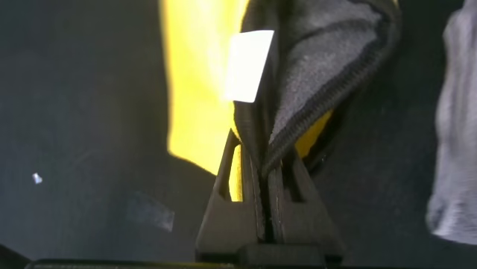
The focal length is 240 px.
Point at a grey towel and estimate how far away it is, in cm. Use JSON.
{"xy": [452, 204], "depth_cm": 14.5}
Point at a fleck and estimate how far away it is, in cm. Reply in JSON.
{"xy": [35, 175], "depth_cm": 31.6}
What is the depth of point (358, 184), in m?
0.185
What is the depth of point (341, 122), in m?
0.183
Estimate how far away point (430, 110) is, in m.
0.163
